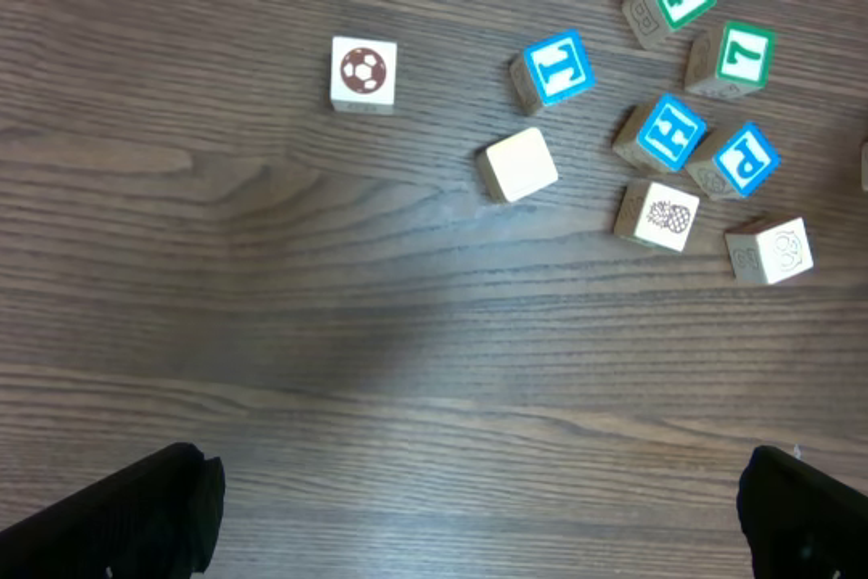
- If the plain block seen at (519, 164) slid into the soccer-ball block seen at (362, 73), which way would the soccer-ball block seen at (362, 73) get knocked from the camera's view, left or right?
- Left
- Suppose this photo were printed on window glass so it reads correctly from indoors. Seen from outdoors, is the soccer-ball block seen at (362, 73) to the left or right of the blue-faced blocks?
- Right
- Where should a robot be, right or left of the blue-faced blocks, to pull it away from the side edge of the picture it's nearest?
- Left
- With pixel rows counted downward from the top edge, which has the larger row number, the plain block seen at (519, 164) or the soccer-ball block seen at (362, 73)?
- The plain block
